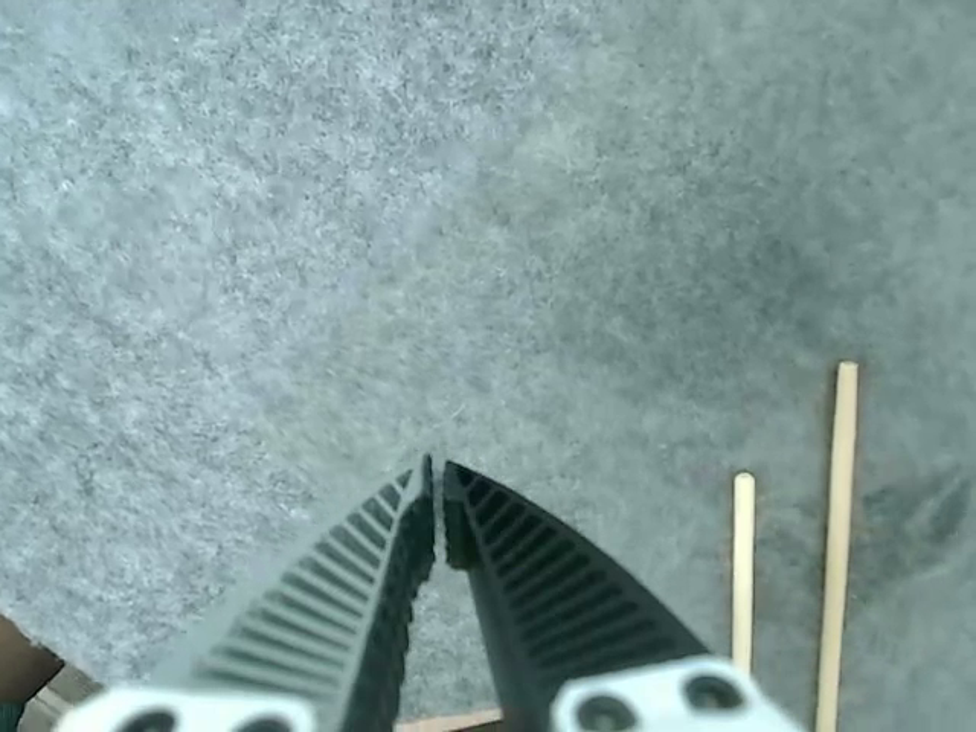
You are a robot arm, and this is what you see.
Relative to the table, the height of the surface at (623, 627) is 106mm.
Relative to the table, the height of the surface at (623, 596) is 100mm.
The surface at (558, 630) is 106mm above the table.
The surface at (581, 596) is 99mm above the table.
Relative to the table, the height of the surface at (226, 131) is 0mm.
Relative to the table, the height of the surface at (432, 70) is 0mm.
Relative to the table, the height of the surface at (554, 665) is 112mm.
